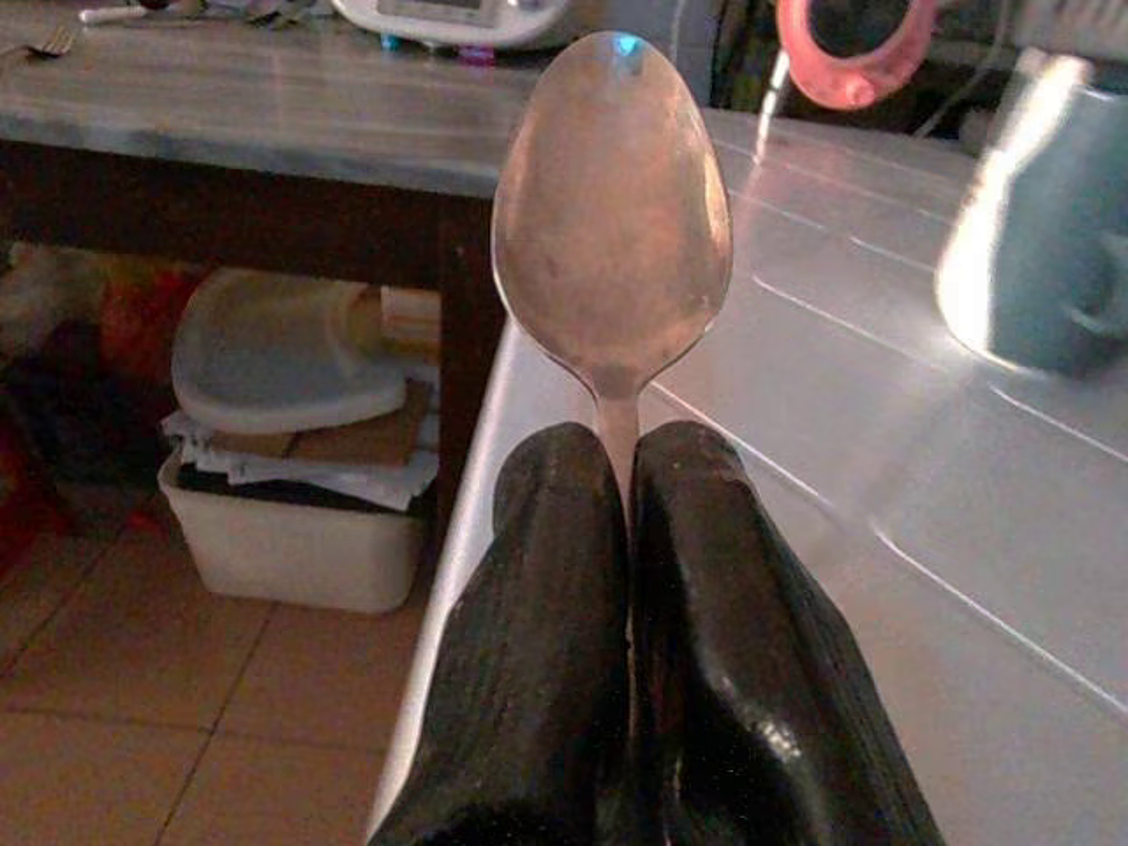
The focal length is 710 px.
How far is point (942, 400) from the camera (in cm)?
27.7
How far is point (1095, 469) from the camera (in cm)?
25.5
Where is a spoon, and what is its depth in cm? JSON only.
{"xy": [612, 230], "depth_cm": 12.4}
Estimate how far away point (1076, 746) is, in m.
0.15
